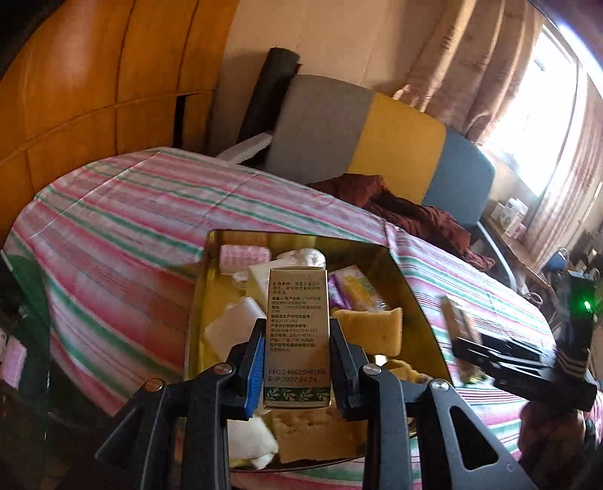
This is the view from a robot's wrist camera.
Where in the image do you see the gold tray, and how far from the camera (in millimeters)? [415, 302], 287 millimetres
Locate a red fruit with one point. I don't see the red fruit anywhere in the frame.
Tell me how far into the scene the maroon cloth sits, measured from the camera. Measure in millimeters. 639 millimetres
